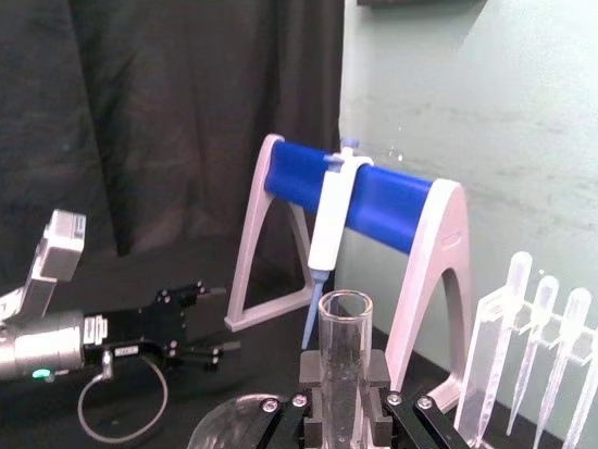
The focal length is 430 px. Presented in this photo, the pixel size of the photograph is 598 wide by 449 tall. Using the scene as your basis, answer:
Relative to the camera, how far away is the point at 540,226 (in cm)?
69.1

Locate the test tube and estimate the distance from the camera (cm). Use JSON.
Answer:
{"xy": [344, 336], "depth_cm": 13.5}

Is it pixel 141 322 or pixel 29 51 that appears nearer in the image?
pixel 141 322

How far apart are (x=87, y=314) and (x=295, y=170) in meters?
0.28

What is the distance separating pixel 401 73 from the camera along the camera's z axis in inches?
33.06

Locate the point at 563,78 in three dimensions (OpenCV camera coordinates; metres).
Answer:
(0.392, -0.216, 0.620)

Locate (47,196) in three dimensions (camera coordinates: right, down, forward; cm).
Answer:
(-42.7, -4.8, 73.4)

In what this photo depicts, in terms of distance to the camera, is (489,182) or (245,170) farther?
(245,170)

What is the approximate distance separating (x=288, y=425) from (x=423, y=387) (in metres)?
0.44

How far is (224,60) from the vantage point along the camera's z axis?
2.752ft

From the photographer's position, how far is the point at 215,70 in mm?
838

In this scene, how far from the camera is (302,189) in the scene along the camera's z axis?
51.2cm

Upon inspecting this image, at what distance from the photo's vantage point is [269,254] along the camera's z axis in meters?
1.03

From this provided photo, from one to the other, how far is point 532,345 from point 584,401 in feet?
0.17

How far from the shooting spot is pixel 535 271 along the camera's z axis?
2.351ft

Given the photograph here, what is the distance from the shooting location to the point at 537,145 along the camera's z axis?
2.191 ft

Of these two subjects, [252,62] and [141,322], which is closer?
[141,322]

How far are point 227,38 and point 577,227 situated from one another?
27.50 inches
